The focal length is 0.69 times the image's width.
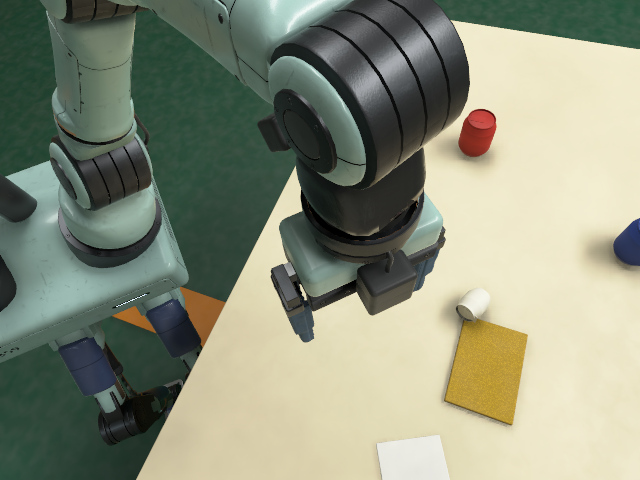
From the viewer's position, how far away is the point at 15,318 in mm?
707

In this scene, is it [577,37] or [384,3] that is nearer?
[384,3]

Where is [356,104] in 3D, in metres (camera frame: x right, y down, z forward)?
(0.012, -0.046, 0.153)

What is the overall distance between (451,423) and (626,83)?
745 millimetres

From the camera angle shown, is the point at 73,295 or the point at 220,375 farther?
the point at 73,295

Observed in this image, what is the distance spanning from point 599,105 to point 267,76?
2.875ft

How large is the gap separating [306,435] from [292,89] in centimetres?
54.4

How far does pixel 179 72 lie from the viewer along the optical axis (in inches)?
86.04

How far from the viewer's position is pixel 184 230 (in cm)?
172.6

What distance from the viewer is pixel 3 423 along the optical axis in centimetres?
142.0

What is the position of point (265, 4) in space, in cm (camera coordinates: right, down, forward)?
(-2.2, -9.5, 18.1)

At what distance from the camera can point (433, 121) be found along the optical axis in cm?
17.5

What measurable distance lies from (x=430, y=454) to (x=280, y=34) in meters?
0.562

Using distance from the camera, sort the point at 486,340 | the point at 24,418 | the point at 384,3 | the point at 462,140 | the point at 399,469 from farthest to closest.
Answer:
1. the point at 24,418
2. the point at 462,140
3. the point at 486,340
4. the point at 399,469
5. the point at 384,3

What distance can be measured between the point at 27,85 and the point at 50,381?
5.112ft

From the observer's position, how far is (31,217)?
0.712 meters

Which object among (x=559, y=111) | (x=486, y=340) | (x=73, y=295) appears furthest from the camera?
(x=559, y=111)

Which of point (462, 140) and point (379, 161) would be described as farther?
point (462, 140)

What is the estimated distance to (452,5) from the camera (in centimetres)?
226.7

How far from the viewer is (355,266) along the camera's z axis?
26.8 centimetres

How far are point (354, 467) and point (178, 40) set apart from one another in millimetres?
2311

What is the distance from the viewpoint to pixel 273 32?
0.180 m

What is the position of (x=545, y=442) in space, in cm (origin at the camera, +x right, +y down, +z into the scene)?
(29.2, 26.2, 57.9)
